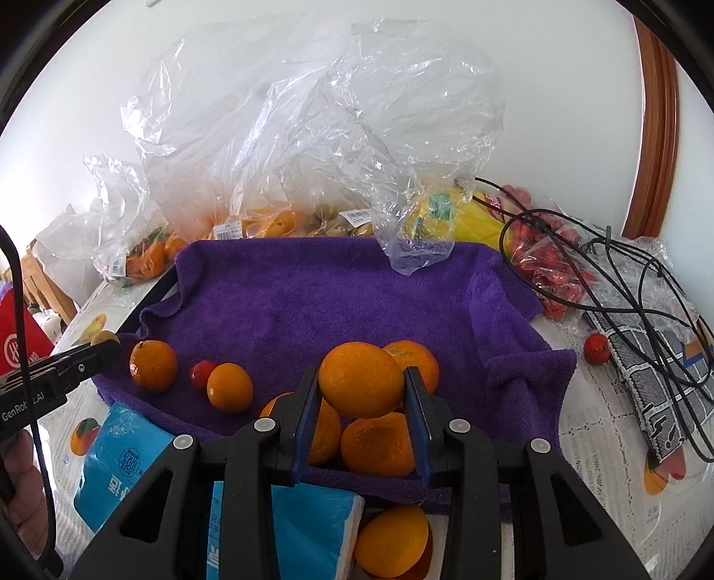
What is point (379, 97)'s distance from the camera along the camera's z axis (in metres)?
0.15

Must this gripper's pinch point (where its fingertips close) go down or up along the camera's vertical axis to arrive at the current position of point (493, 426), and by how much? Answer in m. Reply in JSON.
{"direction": "down", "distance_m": 0.035}

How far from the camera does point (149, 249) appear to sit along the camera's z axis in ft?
0.97

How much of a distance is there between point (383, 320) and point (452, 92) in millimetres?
179

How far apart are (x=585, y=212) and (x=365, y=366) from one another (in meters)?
0.48

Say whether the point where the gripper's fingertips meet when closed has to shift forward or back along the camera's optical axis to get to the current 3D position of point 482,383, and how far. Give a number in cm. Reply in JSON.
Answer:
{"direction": "forward", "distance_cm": 3.7}

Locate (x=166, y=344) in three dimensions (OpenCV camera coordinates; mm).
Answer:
(-155, 32, 175)

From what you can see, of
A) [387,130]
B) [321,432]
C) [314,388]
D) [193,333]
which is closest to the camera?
[314,388]

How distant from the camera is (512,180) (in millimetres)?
330

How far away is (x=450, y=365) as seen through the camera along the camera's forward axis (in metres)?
0.18

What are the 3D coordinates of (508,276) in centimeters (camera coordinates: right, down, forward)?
(12.1, -2.2, 20.3)

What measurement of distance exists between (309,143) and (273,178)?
0.06 meters

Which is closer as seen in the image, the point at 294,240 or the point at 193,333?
the point at 193,333

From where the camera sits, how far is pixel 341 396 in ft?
0.33

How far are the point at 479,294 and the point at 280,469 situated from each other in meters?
0.18

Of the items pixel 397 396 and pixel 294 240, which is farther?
pixel 294 240

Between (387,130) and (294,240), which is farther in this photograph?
(294,240)

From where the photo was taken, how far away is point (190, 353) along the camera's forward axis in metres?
0.20

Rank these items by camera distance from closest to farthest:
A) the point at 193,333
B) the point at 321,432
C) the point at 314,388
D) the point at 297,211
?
1. the point at 314,388
2. the point at 321,432
3. the point at 193,333
4. the point at 297,211

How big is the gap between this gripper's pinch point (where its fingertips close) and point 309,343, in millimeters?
88

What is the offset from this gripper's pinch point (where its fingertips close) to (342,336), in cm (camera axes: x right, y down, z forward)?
(-1.7, -1.1, 8.1)

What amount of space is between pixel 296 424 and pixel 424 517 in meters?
0.09

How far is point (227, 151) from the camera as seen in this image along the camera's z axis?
0.21 meters

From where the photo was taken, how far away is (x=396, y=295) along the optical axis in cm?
24.2

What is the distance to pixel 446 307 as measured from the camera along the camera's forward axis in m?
0.23

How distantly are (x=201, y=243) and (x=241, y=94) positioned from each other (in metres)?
0.18

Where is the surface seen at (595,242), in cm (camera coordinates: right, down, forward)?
(27.8, -7.3, 23.4)
